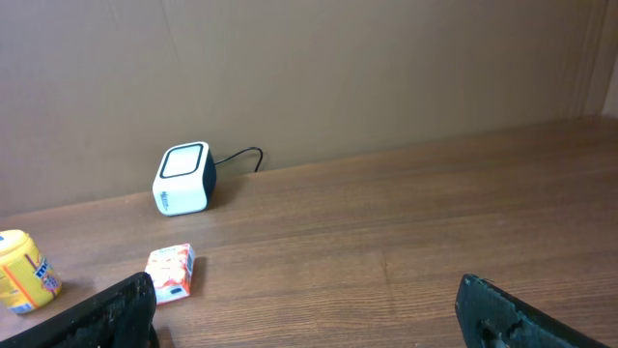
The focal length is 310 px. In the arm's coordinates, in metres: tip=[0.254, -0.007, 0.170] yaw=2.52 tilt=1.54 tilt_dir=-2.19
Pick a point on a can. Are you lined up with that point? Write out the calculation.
Can: pixel (31, 284)
Where the gripper would land if lowered vertically: below the picture
Error right in the picture ≈ -0.368 m
Error up in the picture ≈ 0.206 m
Picture right, in the arm's axes = (cos(yaw), sin(yaw)) = (cos(2.52), sin(2.52)) = (-0.813, 0.582)
Picture up, in the arm's axes = (-sin(yaw), cos(yaw)) = (-0.582, -0.813)
Move = error right · picture right + error up · picture up = -0.368 · (-0.813, 0.582) + 0.206 · (-0.582, -0.813) = (0.179, -0.382) m
New position = tip + move = (0.254, -0.007) + (0.179, -0.382) = (0.433, -0.389) m
Length of the move = √(0.179² + (-0.382)²) = 0.422 m
Lined up (within 0.02 m)? 0.422 ≥ 0.02, so no
